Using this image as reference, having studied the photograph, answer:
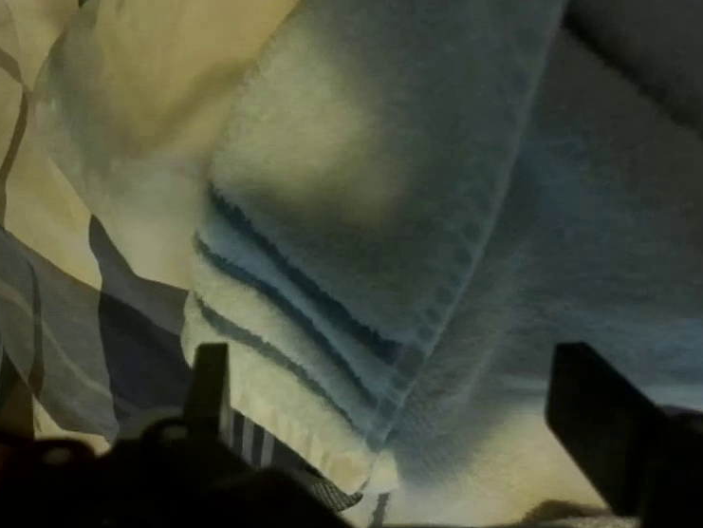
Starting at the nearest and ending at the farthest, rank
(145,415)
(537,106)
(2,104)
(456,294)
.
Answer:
(537,106), (456,294), (2,104), (145,415)

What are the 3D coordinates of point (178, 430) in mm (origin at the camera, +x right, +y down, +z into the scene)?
(-29, 28, 115)

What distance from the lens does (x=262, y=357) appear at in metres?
0.23

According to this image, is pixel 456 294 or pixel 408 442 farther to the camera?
pixel 408 442

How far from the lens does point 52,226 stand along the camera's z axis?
31.3cm

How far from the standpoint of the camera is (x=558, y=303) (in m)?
0.19

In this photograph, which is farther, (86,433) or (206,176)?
(86,433)

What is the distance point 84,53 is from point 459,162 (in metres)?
0.14

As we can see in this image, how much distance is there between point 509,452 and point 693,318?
0.252ft

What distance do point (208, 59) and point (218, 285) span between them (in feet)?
0.23

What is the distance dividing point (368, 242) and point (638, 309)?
6.9cm

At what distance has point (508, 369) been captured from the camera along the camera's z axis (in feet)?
0.68

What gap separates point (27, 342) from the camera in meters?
0.41

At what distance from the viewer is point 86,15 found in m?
0.23

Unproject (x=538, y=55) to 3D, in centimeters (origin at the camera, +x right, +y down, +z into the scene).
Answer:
(4.1, -4.6, 16.2)

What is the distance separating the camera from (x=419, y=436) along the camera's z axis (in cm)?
24.1

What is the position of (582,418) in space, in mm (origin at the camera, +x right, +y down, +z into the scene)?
(48, 33, 153)

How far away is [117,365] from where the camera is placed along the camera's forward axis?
33.8 centimetres

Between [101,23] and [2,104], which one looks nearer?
[101,23]

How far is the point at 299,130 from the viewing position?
0.19 meters

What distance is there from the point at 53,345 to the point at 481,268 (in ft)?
0.91

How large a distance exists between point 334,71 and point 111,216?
0.343 ft

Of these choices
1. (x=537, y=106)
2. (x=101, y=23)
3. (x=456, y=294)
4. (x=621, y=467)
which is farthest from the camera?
(x=101, y=23)
